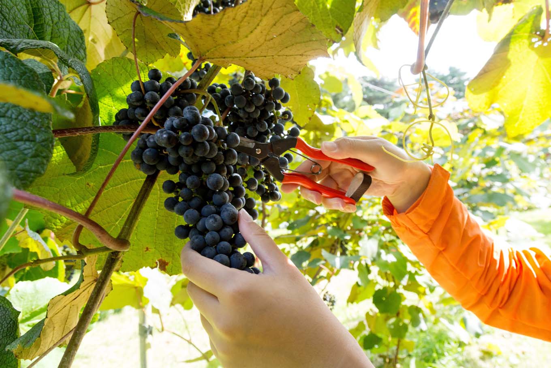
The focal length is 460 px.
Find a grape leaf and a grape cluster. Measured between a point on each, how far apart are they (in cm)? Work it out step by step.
Grape leaf: pixel (58, 316), depth ≈ 52.5 cm
Grape cluster: pixel (257, 124), depth ≈ 57.4 cm
Gap across the image ≈ 31.6 cm
Depth gap = 57.4 − 52.5 = 4.9 cm
Straight-line distance = √(gap across the image² + depth gap²) = √(31.6² + 4.9²) = 32.0 cm
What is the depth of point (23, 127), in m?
0.35
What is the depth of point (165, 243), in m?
0.61
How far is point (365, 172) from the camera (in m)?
0.75
